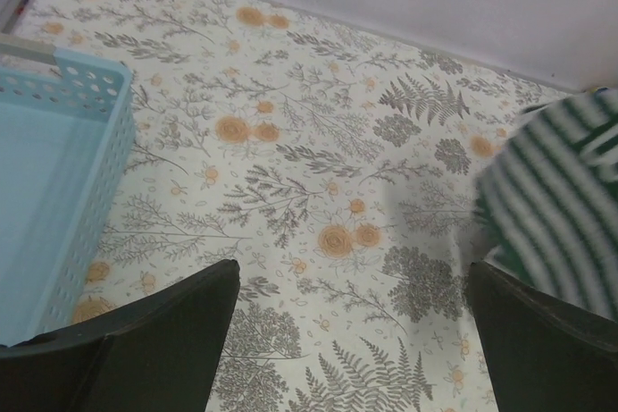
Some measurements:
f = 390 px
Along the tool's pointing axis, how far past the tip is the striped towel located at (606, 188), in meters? That'd be 0.115 meters.
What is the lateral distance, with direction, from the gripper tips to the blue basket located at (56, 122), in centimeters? I'd say 31.1 centimeters left.
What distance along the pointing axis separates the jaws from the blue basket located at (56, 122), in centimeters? 24.6 centimeters along the approach axis.
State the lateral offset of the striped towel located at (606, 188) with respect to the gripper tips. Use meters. Around 0.182 meters right.
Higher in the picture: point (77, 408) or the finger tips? The finger tips are higher in the picture.
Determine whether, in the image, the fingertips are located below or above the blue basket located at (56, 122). In the image, the fingertips are below the blue basket located at (56, 122).
